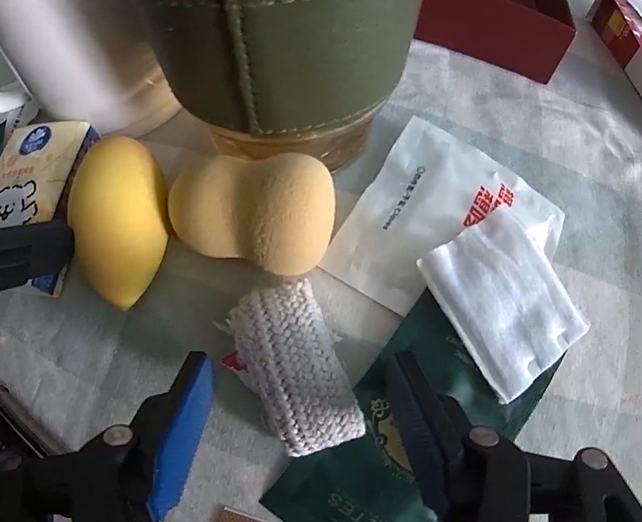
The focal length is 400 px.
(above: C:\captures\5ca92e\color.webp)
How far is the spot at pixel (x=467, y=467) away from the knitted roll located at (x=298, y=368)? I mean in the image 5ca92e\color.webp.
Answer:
2.2 inches.
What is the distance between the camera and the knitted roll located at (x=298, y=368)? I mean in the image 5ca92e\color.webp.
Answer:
4.4 inches.
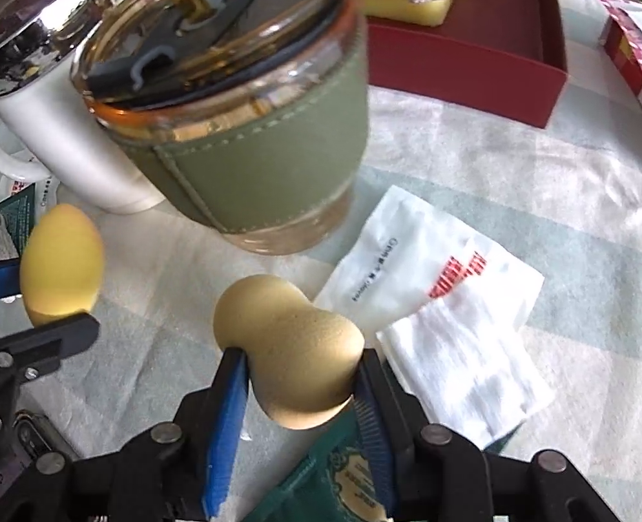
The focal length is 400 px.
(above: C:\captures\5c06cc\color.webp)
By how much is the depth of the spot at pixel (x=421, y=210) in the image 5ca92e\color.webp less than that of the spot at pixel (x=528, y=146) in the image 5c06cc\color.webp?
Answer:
1.4 inches.
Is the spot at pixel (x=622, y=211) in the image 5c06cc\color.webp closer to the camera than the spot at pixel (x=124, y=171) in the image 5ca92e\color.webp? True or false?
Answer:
False.
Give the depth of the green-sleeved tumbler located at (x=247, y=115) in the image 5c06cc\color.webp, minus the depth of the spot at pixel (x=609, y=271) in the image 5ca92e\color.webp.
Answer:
-2.3 inches.
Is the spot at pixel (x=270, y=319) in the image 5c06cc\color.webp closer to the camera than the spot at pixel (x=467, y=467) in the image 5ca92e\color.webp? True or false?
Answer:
False.
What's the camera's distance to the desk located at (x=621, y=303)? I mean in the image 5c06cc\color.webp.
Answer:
5.6 inches.
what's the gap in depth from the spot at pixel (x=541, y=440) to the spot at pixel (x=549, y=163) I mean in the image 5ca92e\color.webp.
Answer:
1.6 inches.
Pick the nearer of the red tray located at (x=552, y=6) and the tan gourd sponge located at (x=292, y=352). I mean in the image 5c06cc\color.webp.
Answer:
The tan gourd sponge.
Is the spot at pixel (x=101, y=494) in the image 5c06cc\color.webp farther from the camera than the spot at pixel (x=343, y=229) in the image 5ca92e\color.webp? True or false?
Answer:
False.
